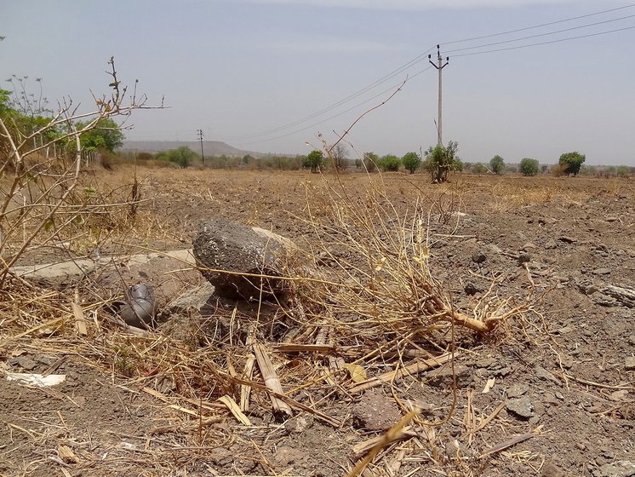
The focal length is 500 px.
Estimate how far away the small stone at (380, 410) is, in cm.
253.7
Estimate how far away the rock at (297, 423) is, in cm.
261.2
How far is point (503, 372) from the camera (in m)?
2.87
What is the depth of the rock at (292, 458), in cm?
230.5
